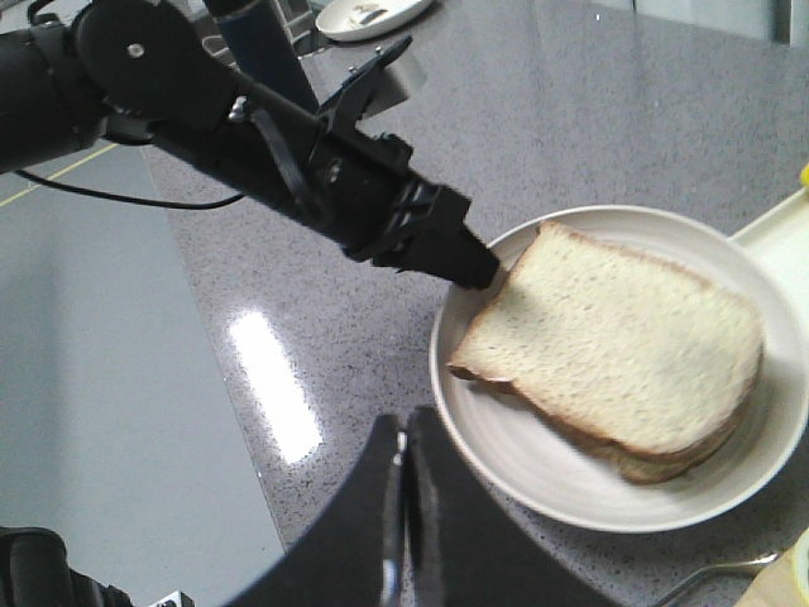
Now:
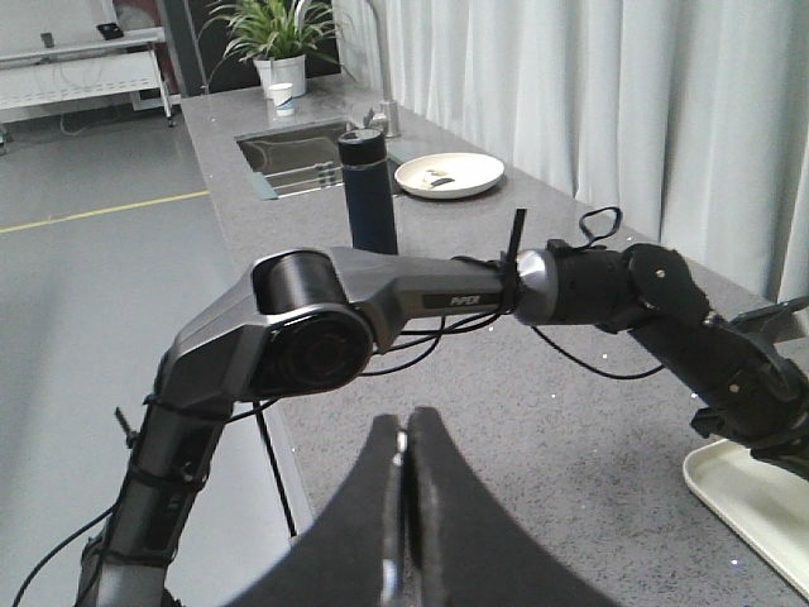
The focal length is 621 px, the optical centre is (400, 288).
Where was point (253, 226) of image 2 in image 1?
hidden
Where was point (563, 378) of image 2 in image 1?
[531, 209]
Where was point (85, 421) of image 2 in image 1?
[111, 374]
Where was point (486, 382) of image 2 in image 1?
hidden
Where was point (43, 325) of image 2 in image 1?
[49, 292]
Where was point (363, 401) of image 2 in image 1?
[301, 298]
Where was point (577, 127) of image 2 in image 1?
out of view
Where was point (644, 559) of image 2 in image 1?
hidden
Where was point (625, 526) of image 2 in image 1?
hidden
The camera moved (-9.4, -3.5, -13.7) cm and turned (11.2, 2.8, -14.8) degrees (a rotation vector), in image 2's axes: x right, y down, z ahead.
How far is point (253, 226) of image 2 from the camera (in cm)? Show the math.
Match in image 1: hidden, so can't triangulate
Depth by eye ≈ 119.4 cm
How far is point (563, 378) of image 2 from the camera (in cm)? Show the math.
Match in image 1: (531, 209)
Lens distortion: small
Corrected for the turn = (531, 209) rotated by (-11.2, -2.8, 14.8) degrees = (500, 362)
Disparity in x = 500 - 563 = -63 px
Pixels from centre = 500 - 400 = 100 px
Depth = (focal length × move right - pixels from centre × move ahead) / disparity = (621 × (-9.4) - 100 × (-13.7)) / (-63) = (-5837.4 - (-1370)) / (-63) = -4467.4 / (-63) = 70.9 cm
